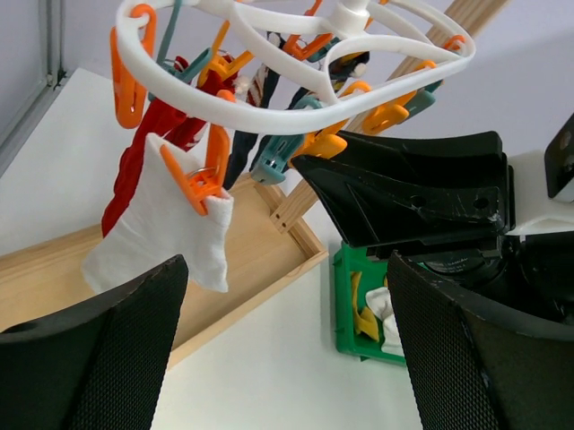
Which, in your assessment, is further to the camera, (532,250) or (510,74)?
(510,74)

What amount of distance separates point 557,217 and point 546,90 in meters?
0.77

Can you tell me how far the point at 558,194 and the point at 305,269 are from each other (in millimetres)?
519

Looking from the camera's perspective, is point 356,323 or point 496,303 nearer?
point 496,303

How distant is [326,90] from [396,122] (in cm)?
11.4

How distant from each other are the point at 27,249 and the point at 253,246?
1.192 feet

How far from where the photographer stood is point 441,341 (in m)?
0.09

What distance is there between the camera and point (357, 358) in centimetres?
67.7

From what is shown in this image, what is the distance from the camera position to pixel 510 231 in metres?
0.21

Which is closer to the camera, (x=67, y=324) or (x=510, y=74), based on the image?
(x=67, y=324)

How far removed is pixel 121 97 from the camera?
20.3 cm

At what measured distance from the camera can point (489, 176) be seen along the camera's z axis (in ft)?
0.70

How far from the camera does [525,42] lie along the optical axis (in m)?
0.68

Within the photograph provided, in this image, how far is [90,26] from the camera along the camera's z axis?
0.66 m

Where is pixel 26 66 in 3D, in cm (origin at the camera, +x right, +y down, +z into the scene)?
(-47.8, -27.4, 63.0)

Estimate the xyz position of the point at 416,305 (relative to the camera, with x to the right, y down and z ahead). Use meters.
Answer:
(0.041, 0.028, 0.113)

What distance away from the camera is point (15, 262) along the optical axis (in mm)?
461
